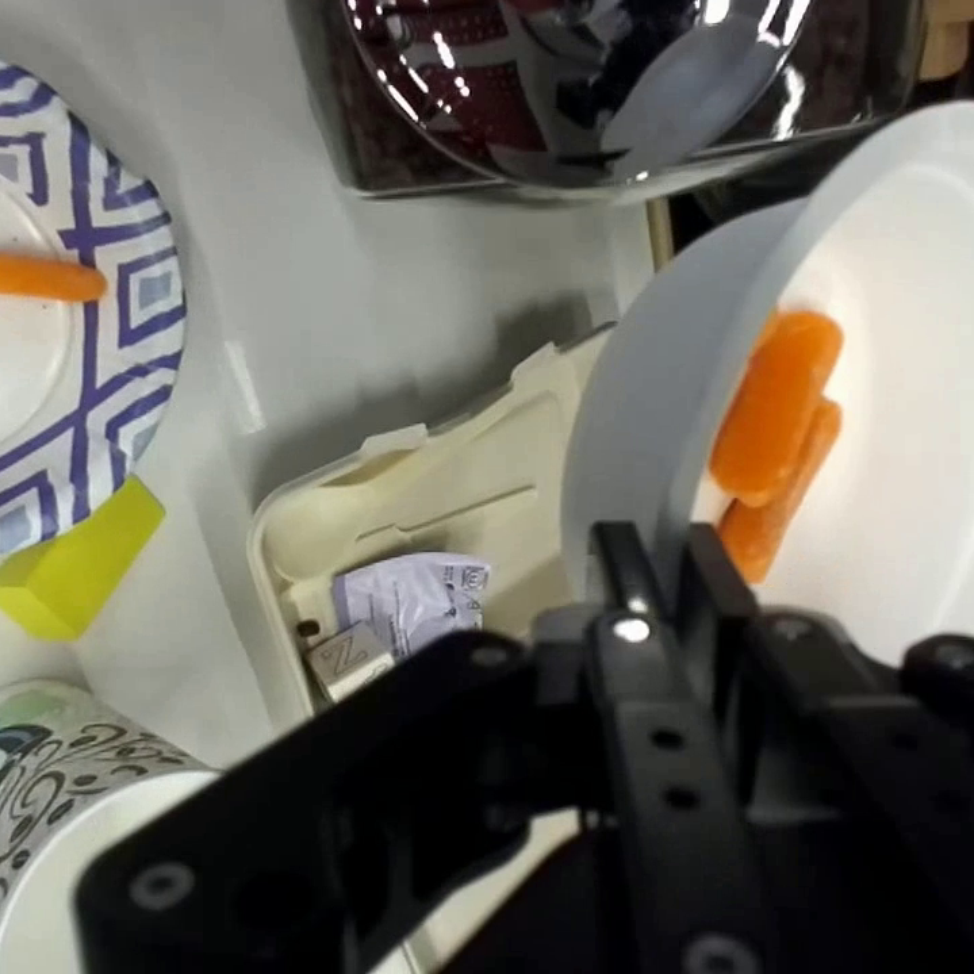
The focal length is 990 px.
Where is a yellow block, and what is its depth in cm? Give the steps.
Position in the image: (50, 586)
Edge pixels: (17, 621), (153, 497)
Size in pixels = sqrt((153 - 17)^2 + (621 - 497)^2) = 184 px
Actual size: about 6.4 cm
Depth = focal length * actual size / size in pixels = 990 * 6.4 / 184 = 34.4 cm
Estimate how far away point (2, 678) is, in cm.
35.6
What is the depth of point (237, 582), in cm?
41.4
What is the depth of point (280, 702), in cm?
44.2
